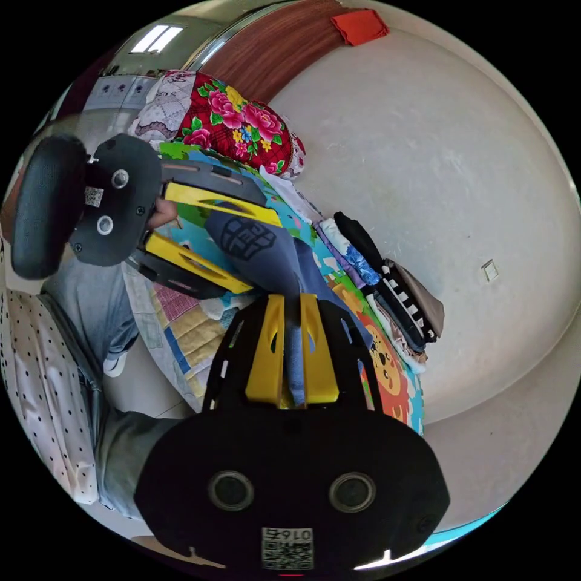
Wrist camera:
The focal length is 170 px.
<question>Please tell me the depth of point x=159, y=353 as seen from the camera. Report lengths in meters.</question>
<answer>I'd estimate 0.293 meters.</answer>
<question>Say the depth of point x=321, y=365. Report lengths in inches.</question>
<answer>It's about 2.8 inches away.</answer>
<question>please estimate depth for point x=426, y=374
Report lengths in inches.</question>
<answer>Around 42.8 inches.</answer>
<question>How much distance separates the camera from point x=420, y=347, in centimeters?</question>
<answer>Point x=420, y=347 sits about 67.9 centimeters away.</answer>
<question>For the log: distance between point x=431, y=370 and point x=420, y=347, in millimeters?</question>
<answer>Around 745 millimeters.</answer>
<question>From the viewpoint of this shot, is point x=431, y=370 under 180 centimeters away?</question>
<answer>Yes</answer>
